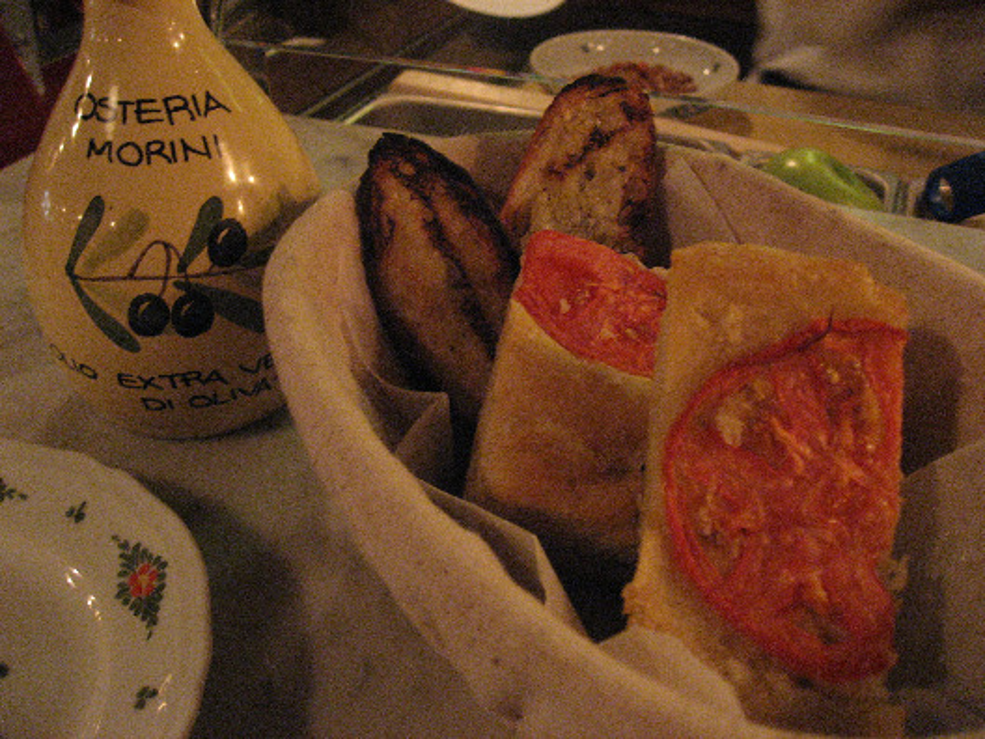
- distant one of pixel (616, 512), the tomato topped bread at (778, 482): pixel (616, 512)
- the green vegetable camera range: 0.506 meters
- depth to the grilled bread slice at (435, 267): 0.281 meters
